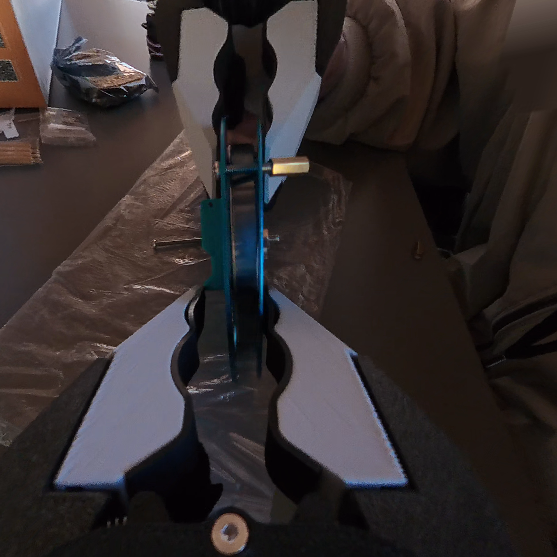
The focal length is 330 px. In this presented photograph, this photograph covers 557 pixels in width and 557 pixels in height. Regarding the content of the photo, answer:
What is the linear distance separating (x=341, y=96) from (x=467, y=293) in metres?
0.22

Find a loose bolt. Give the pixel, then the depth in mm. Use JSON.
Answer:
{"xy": [176, 243], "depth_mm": 240}

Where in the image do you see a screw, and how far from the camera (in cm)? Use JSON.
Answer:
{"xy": [242, 171], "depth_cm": 12.4}

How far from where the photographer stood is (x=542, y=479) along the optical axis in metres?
0.23

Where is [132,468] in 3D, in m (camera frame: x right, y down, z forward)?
(-0.028, 0.037, 0.057)

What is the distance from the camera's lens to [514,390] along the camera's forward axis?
26.5 centimetres

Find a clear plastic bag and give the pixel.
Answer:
(97, 309)

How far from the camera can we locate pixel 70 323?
0.18 metres

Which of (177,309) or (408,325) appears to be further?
(408,325)

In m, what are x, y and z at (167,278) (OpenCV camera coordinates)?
(-0.078, 0.001, 0.220)

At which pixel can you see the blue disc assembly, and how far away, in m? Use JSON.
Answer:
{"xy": [240, 262], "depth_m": 0.120}

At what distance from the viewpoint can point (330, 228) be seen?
0.29 m

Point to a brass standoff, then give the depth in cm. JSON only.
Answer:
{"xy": [289, 167], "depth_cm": 13.1}

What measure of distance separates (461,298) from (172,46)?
32.8 centimetres

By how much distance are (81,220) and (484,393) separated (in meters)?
0.30

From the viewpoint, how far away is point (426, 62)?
36.4 centimetres

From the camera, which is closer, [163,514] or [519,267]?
[163,514]

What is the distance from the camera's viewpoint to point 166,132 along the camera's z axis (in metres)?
0.33

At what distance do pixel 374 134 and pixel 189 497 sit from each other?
1.227 feet

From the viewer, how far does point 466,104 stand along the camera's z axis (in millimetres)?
377

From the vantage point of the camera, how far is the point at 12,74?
281mm

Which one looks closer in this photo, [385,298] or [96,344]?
[96,344]
